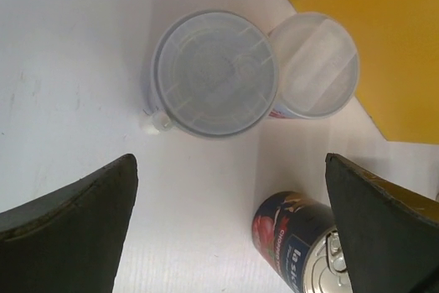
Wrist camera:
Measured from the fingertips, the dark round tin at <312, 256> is 11.4 centimetres away.
